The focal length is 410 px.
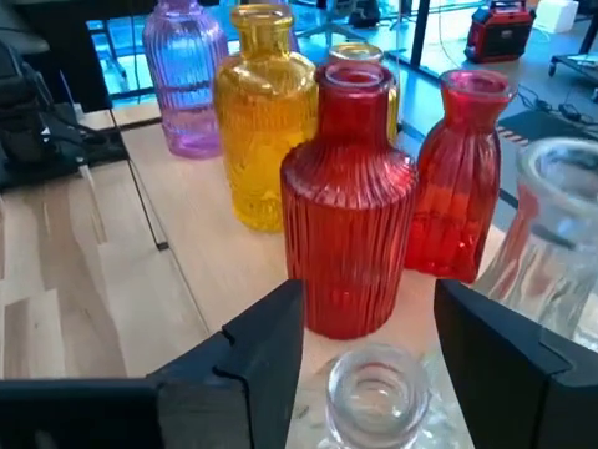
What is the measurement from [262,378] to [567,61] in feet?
12.61

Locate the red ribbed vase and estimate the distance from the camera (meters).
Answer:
[348,198], 0.156 meters

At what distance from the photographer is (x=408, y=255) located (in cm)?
23.7

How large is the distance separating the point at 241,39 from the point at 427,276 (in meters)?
0.17

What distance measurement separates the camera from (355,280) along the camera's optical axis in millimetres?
184

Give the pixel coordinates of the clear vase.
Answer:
(374,387)

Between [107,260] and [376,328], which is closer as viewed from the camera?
[376,328]

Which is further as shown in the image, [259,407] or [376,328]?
[376,328]

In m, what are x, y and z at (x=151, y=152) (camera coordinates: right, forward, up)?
(-0.123, 0.354, 0.061)

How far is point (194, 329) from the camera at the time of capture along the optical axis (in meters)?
0.39

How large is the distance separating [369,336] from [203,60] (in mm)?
228

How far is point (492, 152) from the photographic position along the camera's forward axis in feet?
0.64

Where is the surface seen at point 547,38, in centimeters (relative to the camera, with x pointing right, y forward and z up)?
(242.2, 370.6, 181.9)

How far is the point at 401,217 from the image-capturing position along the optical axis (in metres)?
0.17

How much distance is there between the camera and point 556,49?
3486mm

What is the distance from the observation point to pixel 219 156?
34.7 centimetres

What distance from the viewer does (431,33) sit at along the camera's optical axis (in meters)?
3.63

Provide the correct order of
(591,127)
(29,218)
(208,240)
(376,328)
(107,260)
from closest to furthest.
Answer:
1. (376,328)
2. (208,240)
3. (107,260)
4. (29,218)
5. (591,127)

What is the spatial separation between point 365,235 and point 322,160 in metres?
0.04
